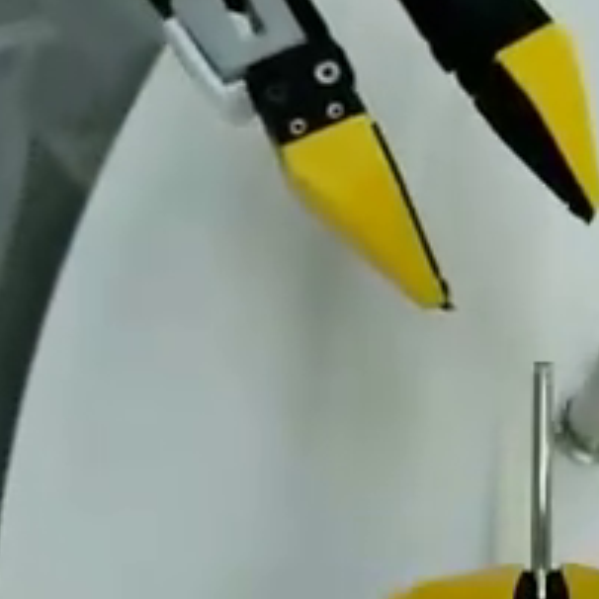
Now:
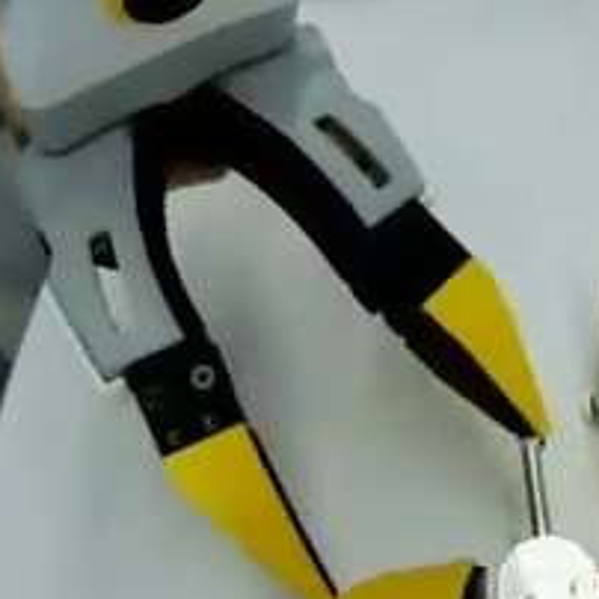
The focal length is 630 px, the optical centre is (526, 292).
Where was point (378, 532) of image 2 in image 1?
[468, 337]
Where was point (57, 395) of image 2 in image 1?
[155, 196]
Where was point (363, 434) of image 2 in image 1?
[460, 252]
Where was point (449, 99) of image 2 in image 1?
out of view
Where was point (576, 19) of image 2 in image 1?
out of view
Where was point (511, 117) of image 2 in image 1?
out of view
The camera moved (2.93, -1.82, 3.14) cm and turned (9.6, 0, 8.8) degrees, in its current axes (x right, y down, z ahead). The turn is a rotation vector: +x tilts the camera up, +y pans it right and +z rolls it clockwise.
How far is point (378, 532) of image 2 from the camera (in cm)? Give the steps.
Same point in image 1: (468, 337)
Lens distortion: too large to triangulate
Depth ≈ 17.1 cm
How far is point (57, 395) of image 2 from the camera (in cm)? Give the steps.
Same point in image 1: (155, 196)
Lens distortion: too large to triangulate
Depth ≈ 19.1 cm
